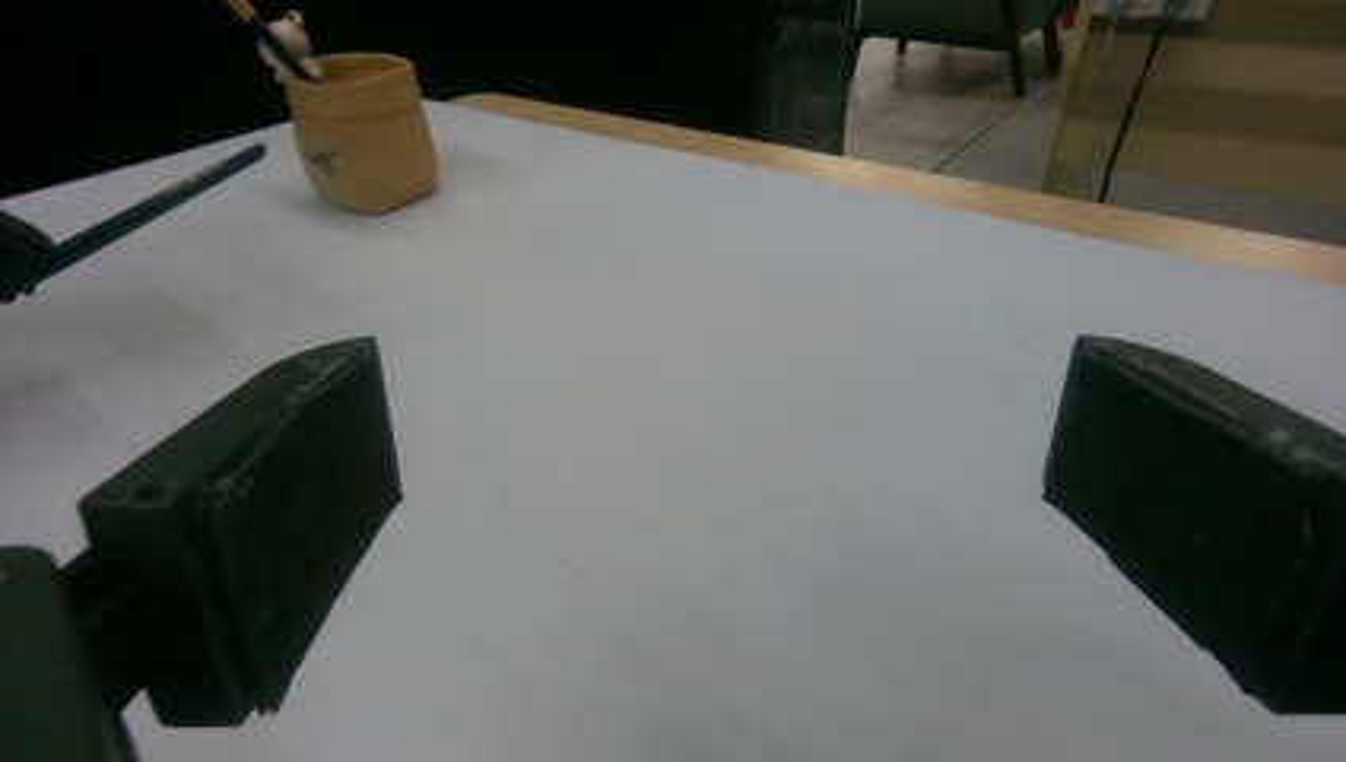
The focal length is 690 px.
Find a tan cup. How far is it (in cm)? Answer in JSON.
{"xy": [363, 131], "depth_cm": 39.0}
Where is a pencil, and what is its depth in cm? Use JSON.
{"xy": [296, 68], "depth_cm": 38.3}
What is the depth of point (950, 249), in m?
0.35
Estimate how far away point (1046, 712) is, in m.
0.16
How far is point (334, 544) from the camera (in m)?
0.08
